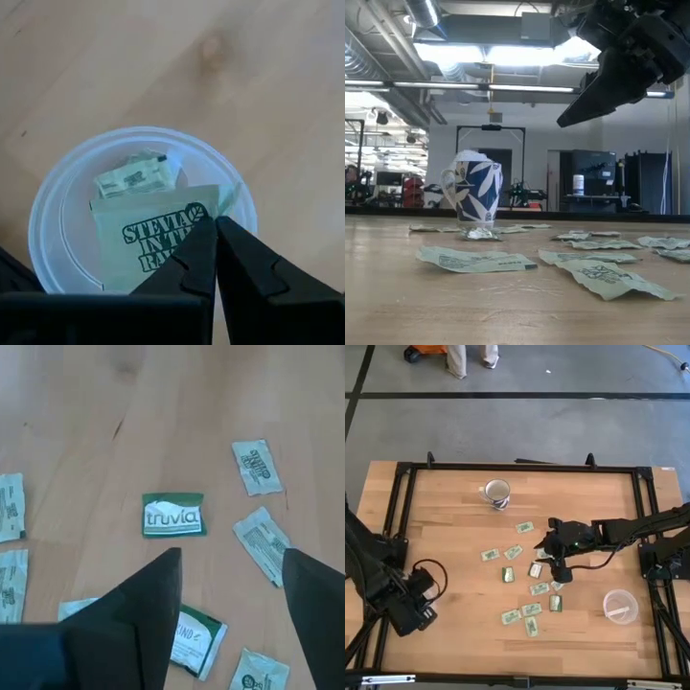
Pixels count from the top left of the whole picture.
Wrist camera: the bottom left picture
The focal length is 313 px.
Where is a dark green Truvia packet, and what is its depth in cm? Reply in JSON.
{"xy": [173, 517], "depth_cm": 25.6}
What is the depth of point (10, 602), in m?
0.216
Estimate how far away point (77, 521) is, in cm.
25.1
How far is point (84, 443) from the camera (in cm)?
29.0
